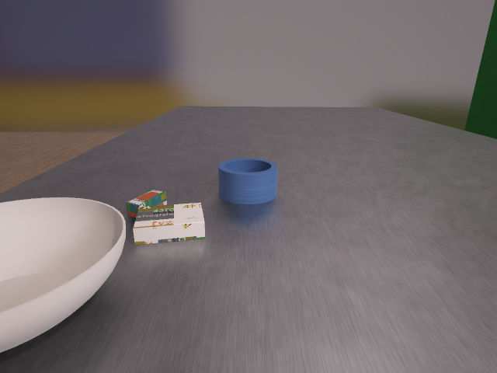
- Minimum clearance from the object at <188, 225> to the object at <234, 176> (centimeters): 7
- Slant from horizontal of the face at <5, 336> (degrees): 65
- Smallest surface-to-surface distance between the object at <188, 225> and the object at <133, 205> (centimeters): 1
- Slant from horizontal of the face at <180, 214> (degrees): 0
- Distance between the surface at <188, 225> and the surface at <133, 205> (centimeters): 11
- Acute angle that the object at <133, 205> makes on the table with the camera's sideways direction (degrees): 66
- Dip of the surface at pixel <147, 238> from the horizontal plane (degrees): 90
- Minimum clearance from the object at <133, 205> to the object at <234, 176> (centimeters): 8
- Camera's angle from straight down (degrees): 70
